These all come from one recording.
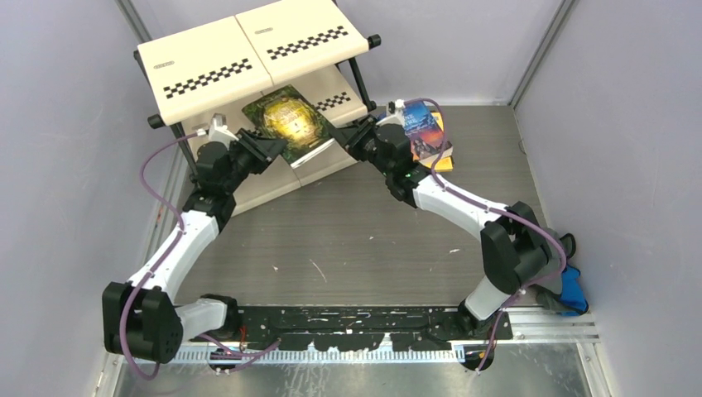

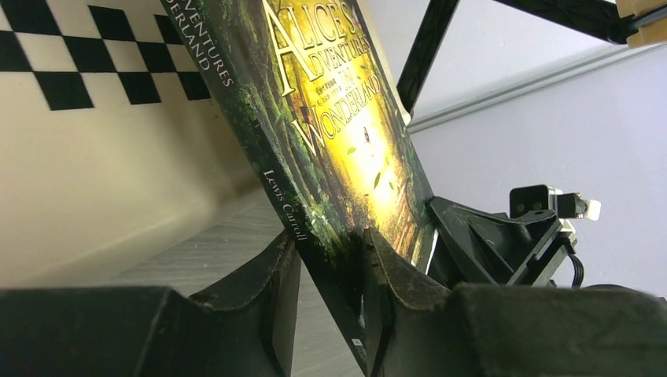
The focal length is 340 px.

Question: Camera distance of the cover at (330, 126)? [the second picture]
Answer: The cover at (330, 126) sits about 145 millimetres away.

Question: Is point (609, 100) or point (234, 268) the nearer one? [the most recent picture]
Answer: That's point (234, 268).

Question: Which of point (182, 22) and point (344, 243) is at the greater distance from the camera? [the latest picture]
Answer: The more distant is point (344, 243).

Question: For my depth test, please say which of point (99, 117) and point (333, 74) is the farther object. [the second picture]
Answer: The farther one is point (333, 74).

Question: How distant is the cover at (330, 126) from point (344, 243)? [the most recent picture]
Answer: About 49 millimetres.

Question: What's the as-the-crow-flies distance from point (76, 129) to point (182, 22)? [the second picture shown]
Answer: I'd say 47 millimetres.

